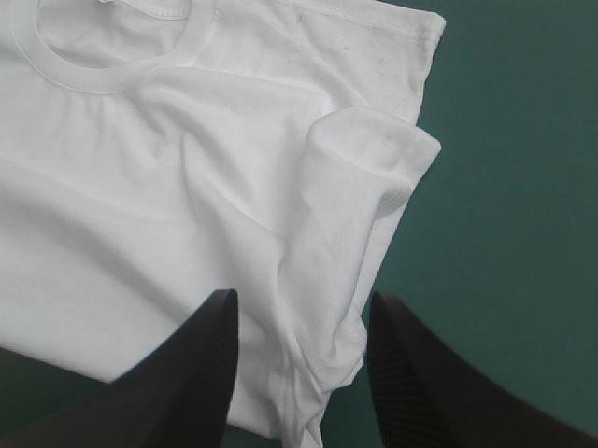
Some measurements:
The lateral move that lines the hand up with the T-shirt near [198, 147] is 7.6 cm to the left.
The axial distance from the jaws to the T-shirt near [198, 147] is 23.3 cm.
